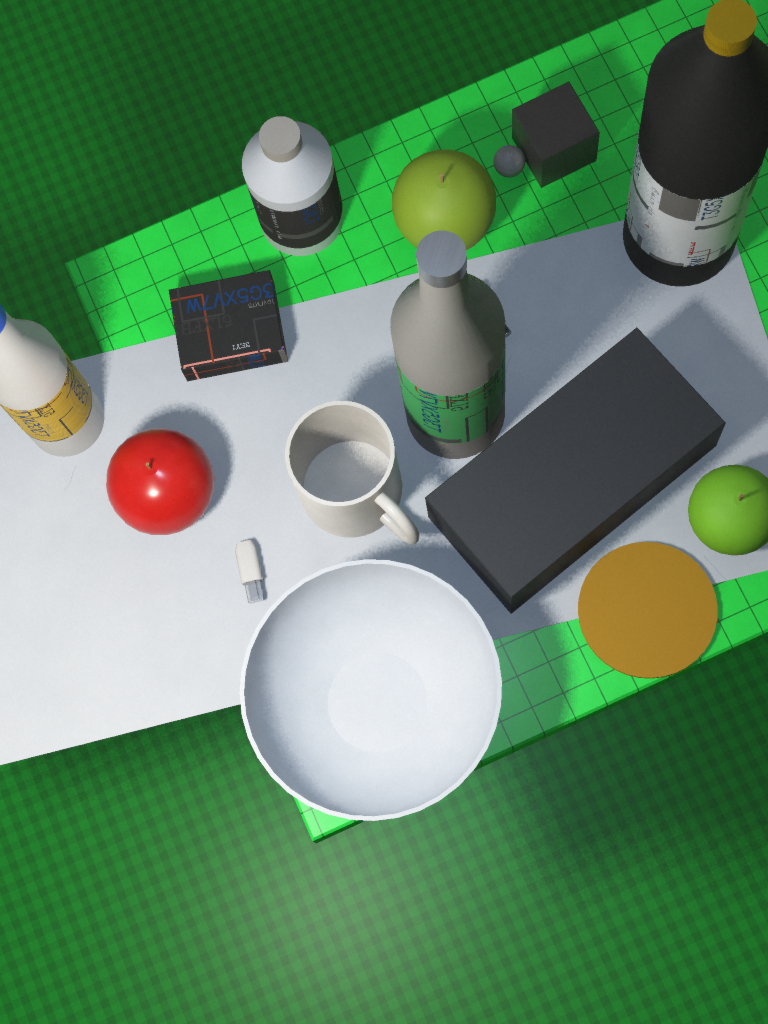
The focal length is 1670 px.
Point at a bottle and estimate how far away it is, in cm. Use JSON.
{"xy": [698, 148], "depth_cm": 107.7}
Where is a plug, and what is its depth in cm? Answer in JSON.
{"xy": [250, 570], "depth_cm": 125.0}
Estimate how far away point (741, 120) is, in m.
1.058
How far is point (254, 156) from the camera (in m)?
1.227
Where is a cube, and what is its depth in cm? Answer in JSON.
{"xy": [555, 134], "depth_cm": 128.3}
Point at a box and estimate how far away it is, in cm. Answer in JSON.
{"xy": [228, 325], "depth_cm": 128.5}
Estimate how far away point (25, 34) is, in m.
2.165
